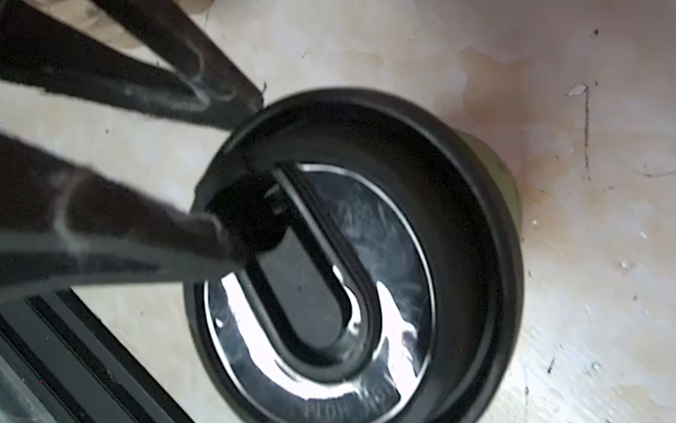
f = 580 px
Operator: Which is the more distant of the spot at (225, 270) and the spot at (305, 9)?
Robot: the spot at (305, 9)
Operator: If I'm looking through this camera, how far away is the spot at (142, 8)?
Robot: It's about 12.2cm away.
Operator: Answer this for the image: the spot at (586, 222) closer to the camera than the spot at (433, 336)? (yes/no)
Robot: No
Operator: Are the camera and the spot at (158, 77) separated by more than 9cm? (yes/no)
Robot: Yes
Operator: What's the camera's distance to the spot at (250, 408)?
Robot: It's about 14.5cm away.
